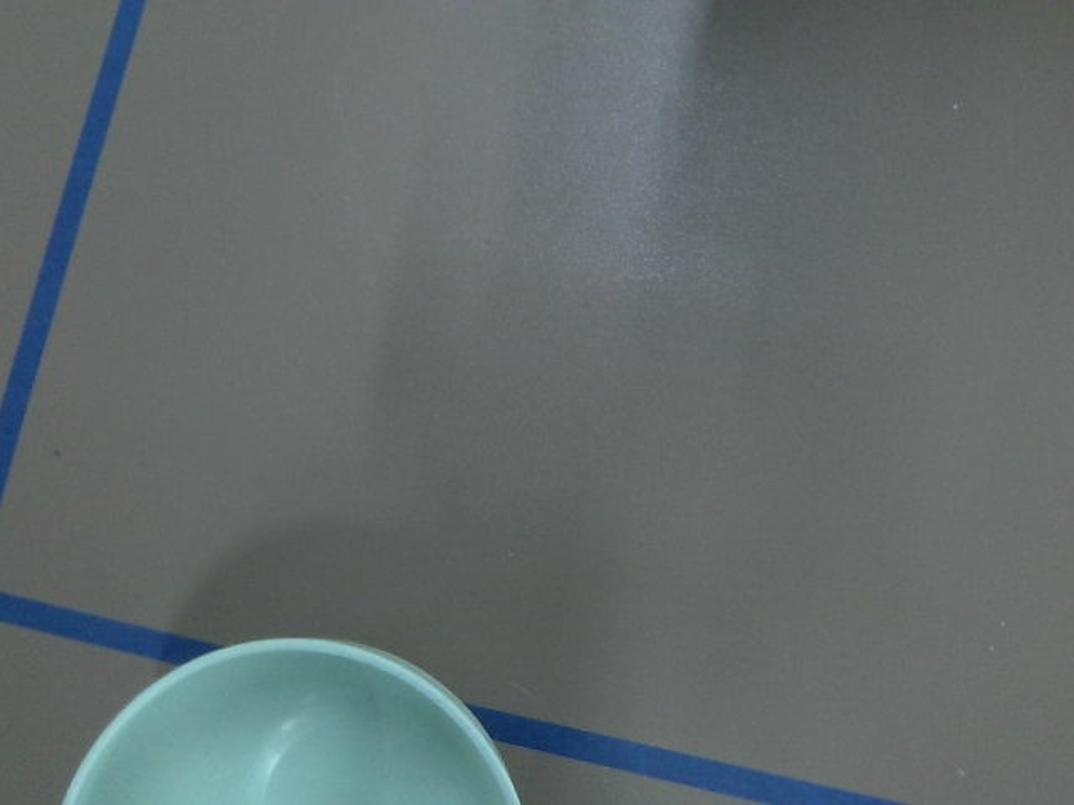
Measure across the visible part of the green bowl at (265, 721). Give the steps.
Actual size: about 10.4 cm
Edge pixels: (113, 721), (477, 721)
Size in the image = 477 - 113 = 364 px
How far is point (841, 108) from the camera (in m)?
0.282
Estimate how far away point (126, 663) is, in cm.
27.2
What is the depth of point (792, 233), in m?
0.279
